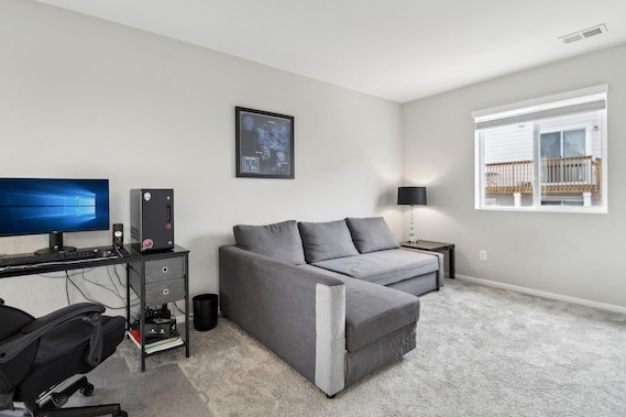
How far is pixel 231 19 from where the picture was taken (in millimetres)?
2451

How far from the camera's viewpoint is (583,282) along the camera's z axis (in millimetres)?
3276

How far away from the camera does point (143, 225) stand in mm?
2166

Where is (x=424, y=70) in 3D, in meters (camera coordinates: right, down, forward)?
(1.26, -1.57, 3.55)

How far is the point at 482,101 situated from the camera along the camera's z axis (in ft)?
12.9

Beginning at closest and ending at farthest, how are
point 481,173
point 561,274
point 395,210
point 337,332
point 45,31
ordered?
1. point 337,332
2. point 45,31
3. point 561,274
4. point 481,173
5. point 395,210

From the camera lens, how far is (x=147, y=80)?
262 centimetres

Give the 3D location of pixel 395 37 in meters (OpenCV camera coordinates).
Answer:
(0.74, -1.53, 2.78)

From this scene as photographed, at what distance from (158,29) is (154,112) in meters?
0.70

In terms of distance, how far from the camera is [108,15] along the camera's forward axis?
239 centimetres

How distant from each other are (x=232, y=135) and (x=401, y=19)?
1.80 m

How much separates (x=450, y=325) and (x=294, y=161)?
2245mm

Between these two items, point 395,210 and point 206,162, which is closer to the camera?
point 206,162

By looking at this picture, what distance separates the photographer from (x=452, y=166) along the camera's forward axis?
4.27 metres

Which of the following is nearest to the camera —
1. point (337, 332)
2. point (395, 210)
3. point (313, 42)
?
point (337, 332)

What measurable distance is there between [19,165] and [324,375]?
2.46m

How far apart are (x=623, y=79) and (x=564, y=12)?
1150 mm

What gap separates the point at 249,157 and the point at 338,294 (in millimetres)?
1905

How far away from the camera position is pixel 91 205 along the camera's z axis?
2.22m

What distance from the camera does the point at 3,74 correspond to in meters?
2.09

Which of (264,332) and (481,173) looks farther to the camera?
(481,173)

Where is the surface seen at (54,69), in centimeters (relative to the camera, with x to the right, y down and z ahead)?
(-189, -101, 224)
